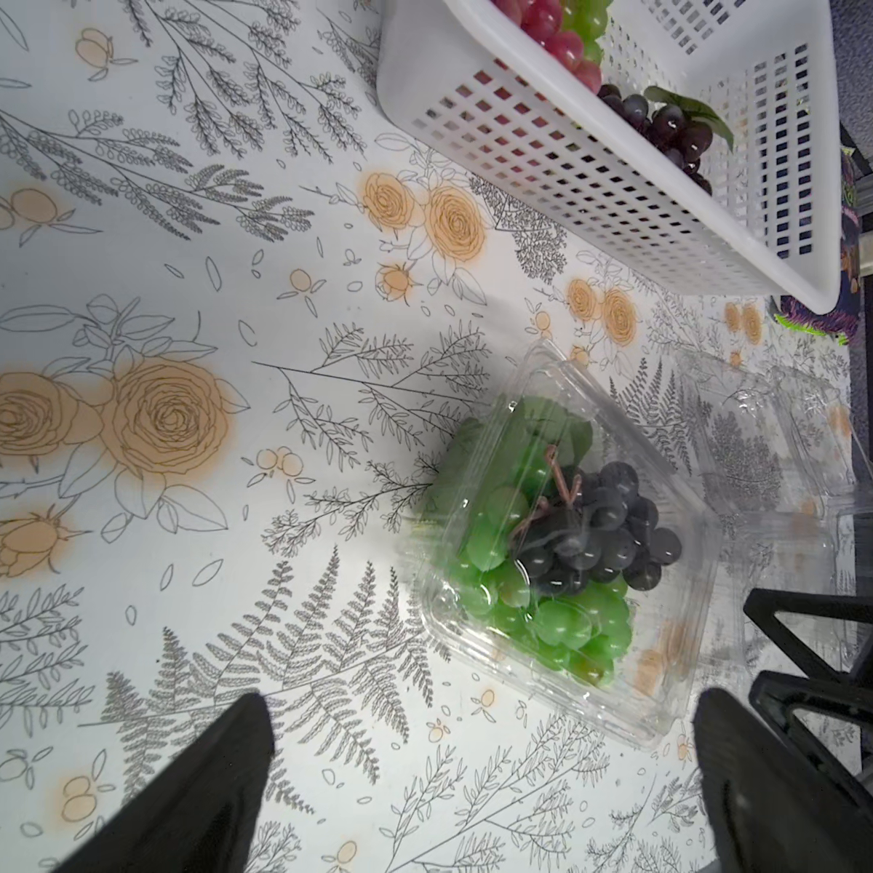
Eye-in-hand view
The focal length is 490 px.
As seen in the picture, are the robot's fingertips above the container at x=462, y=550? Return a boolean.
False.
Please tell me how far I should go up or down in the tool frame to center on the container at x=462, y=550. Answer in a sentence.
In the gripper's own frame, the vertical correction needed to align with the container at x=462, y=550 is 45 mm down.
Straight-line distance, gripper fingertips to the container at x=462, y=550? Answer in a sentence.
The gap from the gripper tips to the container at x=462, y=550 is around 110 mm.
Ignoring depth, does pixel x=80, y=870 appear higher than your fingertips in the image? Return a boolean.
False.
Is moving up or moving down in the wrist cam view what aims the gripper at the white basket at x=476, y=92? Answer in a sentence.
In the wrist camera image, pointing straight at the white basket requires the gripper to move up.
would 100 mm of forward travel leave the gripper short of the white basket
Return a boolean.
true
